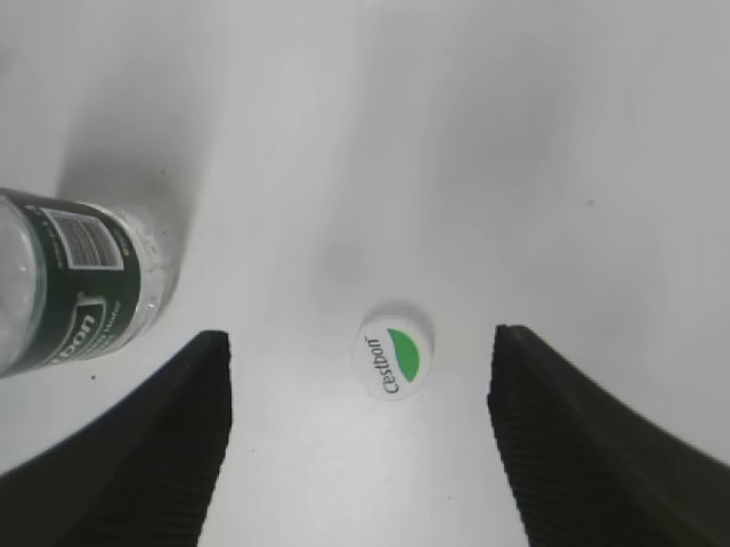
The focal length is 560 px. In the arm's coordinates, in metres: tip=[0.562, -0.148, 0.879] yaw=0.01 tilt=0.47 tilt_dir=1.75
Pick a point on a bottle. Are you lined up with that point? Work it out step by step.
Bottle: at (89, 270)
Where the gripper would land: (379, 325)
Error right in the picture ≈ -0.089 m
Error up in the picture ≈ 0.022 m
Picture right, in the arm's axes = (cos(yaw), sin(yaw)) = (cos(0.01), sin(0.01)) = (1.000, 0.010)
Picture up, in the arm's axes = (-sin(yaw), cos(yaw)) = (-0.010, 1.000)
Move = error right × picture right + error up × picture up = -0.089 × (1.000, 0.010) + 0.022 × (-0.010, 1.000) = (-0.089, 0.021) m
Target = tip + move = (0.562, -0.148) + (-0.089, 0.021) = (0.473, -0.127) m
Distance to move = √((-0.089)² + 0.021²) = 0.091 m
Lined up (within 0.02 m)? 0.091 ≥ 0.02, so no
